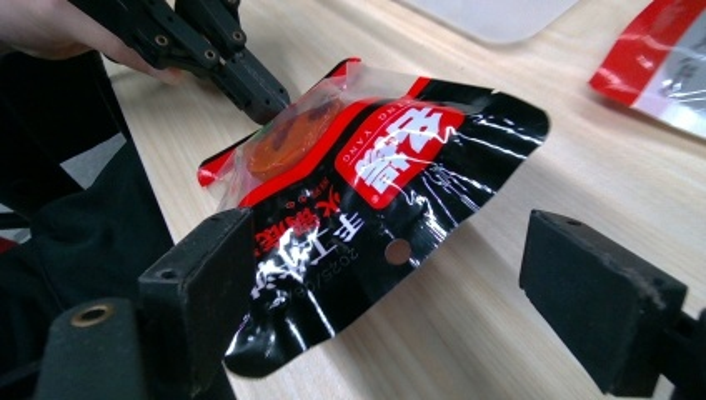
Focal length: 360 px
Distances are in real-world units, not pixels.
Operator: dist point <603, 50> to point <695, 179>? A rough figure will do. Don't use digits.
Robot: eight centimetres
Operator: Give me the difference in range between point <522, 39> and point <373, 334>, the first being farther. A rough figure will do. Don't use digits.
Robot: five centimetres
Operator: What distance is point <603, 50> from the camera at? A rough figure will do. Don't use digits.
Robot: eighteen centimetres
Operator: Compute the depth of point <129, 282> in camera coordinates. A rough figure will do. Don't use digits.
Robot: twenty-four centimetres
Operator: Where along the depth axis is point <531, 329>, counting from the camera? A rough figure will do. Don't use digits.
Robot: thirteen centimetres
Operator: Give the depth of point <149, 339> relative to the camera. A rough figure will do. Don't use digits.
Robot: six centimetres
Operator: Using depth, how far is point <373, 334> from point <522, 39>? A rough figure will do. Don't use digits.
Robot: seventeen centimetres
